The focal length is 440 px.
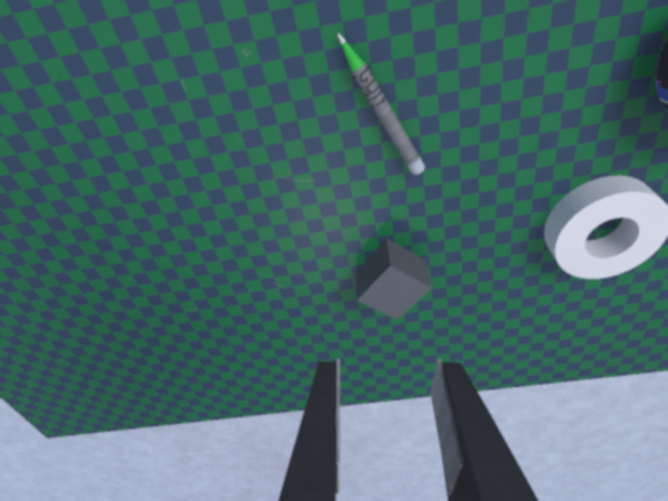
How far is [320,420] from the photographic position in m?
0.092

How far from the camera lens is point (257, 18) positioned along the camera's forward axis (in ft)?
0.714

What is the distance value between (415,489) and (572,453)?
0.776 meters

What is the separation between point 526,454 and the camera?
2.055 metres

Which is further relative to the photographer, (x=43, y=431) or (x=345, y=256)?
(x=43, y=431)

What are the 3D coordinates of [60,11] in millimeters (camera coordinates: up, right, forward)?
(116, -133, 215)

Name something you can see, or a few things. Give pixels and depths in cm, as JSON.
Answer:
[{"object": "pen", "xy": [382, 108], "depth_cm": 23.7}, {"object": "block", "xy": [392, 279], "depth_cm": 28.7}]

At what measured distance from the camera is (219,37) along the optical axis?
22.3 centimetres

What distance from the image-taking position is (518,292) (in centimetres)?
33.4

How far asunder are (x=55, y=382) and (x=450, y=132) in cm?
40.0

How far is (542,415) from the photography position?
1.850 meters

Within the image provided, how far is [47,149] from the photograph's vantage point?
261 mm

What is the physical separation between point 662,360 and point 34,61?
0.505 metres

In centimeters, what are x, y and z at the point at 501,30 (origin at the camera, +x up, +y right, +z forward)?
(11.0, 8.4, 22.1)

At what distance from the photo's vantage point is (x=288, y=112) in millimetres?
247

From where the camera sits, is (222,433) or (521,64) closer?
(521,64)

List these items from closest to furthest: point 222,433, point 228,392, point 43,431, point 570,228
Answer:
point 570,228 → point 228,392 → point 43,431 → point 222,433

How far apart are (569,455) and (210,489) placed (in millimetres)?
1761
